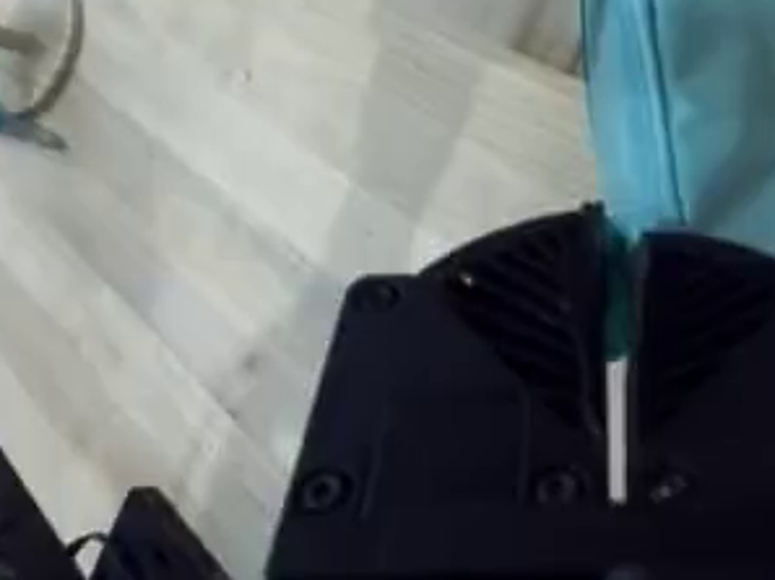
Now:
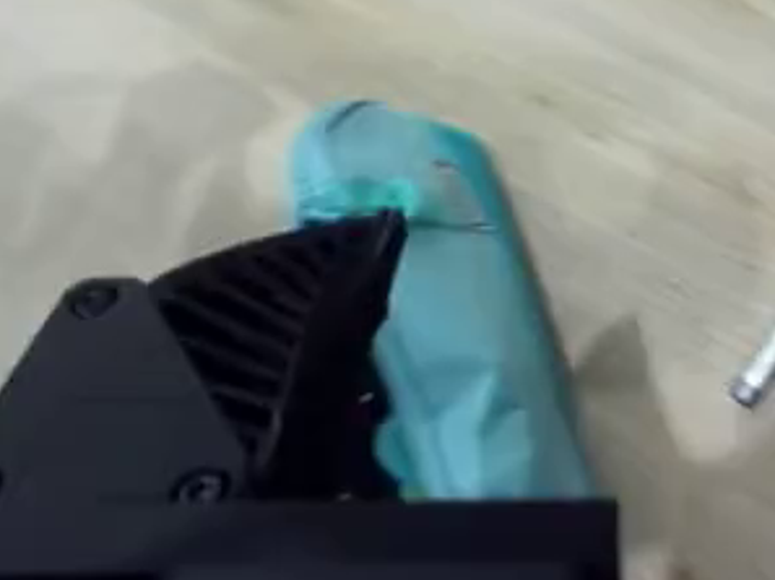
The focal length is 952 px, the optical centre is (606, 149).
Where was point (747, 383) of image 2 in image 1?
out of view
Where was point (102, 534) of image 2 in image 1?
on the gripper
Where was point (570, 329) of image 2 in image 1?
out of view
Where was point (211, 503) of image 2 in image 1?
on the gripper
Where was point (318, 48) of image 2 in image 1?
out of view
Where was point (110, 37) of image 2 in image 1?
out of view
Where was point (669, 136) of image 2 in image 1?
out of view
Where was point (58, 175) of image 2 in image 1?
out of view
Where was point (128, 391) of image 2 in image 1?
on the gripper
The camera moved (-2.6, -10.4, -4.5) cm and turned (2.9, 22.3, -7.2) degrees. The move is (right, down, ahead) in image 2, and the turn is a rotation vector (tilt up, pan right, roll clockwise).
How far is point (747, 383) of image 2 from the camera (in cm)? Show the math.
In image 1: out of view, so can't triangulate
Estimated depth ~ 37.6 cm
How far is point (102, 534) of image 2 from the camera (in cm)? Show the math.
In image 1: it moves with the camera, so can't triangulate
Estimated depth ~ 10.3 cm
